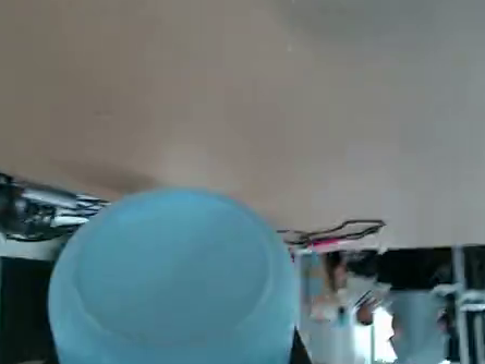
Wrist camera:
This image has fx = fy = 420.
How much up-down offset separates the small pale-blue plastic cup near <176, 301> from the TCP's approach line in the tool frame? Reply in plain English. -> Relative to where the jaws point in the wrist view, the small pale-blue plastic cup near <176, 301> is 0.036 m up.
